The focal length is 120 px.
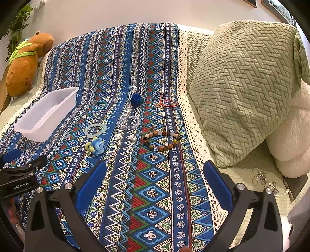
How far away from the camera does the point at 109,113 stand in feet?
1.15

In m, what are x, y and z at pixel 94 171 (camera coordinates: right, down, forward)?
(-0.049, 0.035, 0.084)

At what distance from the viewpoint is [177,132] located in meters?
0.28

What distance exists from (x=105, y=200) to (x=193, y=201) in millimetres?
138

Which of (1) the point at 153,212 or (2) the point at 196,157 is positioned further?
(2) the point at 196,157

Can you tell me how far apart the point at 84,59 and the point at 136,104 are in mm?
341

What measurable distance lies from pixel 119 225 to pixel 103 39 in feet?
1.98

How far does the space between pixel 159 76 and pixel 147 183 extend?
387 millimetres

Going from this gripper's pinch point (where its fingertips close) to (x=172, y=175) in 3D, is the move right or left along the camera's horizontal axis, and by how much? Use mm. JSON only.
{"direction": "right", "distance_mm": 30}

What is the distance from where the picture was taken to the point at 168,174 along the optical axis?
19.3cm

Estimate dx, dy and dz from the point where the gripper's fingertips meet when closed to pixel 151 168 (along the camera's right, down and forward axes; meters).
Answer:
(-0.007, 0.035, 0.076)

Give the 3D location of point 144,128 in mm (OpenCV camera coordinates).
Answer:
(-25, -1, 298)

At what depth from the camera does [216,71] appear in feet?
0.72

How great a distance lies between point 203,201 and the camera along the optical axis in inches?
5.83

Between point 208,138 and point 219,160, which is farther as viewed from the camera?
point 208,138

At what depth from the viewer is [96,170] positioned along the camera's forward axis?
0.09 meters

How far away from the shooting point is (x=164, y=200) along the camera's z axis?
0.510 feet

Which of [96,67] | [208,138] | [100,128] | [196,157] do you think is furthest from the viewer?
[96,67]

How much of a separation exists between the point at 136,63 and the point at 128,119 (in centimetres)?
24.6

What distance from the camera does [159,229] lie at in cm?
11.7

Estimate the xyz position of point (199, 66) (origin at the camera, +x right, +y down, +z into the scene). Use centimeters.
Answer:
(14.6, -20.4, 32.8)

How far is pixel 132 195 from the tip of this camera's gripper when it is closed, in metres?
0.08

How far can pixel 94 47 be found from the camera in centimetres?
38.1

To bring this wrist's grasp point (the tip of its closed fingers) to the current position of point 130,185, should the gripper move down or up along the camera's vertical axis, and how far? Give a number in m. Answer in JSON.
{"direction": "down", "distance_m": 0.057}

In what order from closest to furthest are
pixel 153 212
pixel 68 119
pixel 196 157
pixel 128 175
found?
pixel 153 212, pixel 128 175, pixel 196 157, pixel 68 119

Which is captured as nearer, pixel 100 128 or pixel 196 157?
pixel 196 157

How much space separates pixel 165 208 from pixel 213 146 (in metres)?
0.15
